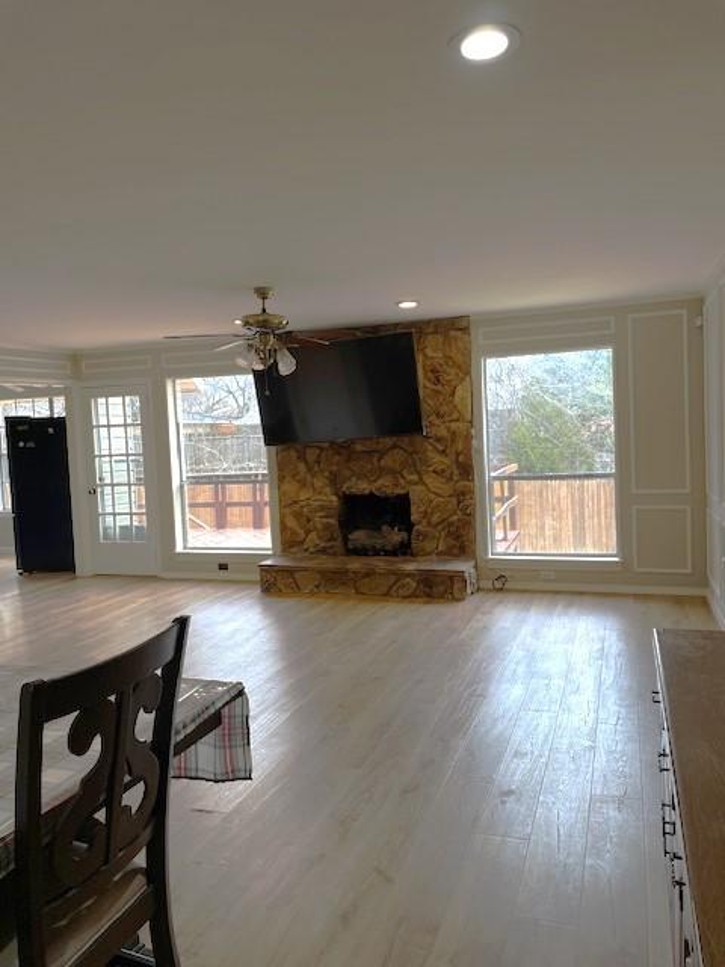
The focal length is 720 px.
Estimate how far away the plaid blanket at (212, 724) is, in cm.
211.1
